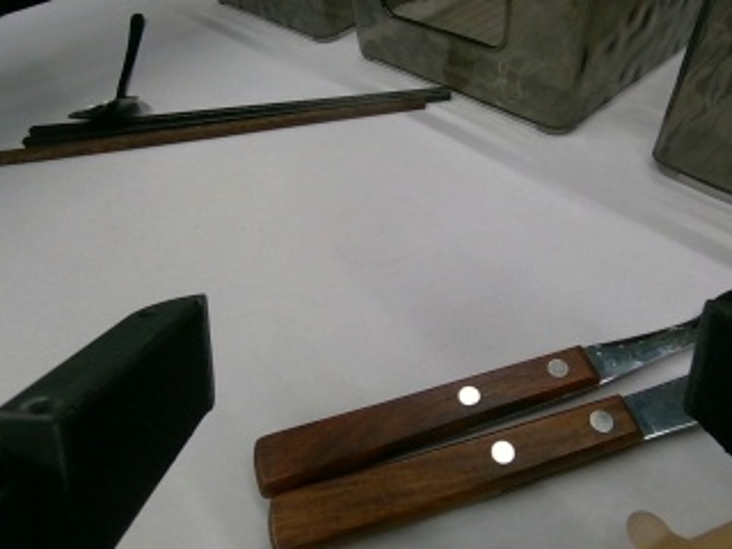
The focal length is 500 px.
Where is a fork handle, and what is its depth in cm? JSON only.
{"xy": [305, 454], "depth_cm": 13.0}
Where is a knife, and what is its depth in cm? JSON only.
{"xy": [410, 488], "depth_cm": 12.2}
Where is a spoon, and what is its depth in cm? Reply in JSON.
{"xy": [120, 108], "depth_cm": 28.5}
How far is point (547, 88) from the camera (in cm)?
21.5
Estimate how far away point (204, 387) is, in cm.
8.4
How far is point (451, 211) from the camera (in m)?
0.202
